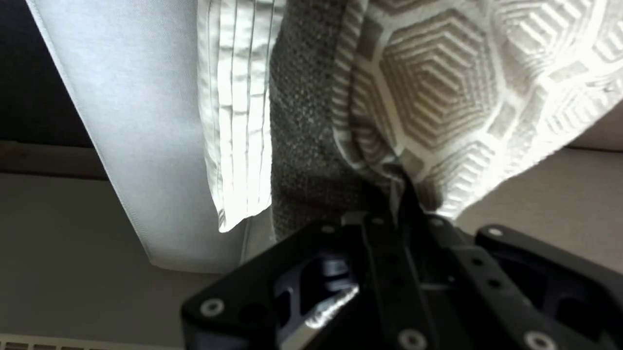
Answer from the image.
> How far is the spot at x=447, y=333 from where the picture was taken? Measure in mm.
I'd estimate 80mm.
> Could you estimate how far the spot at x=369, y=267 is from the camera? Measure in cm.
Close to 9.6cm.
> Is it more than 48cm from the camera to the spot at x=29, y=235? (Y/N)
Y
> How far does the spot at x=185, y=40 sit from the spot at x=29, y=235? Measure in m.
Just about 0.791m.
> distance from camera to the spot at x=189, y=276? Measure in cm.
Around 79.1cm.
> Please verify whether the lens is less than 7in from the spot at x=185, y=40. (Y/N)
N
